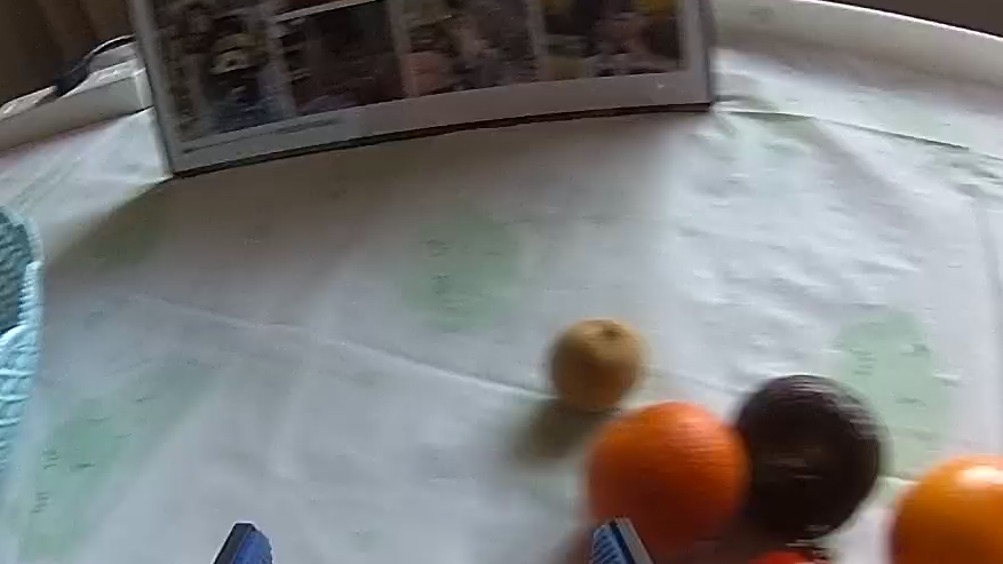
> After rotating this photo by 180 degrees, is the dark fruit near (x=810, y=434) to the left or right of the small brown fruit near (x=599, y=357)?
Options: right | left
left
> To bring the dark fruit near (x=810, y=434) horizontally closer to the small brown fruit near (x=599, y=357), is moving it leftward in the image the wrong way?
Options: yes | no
no
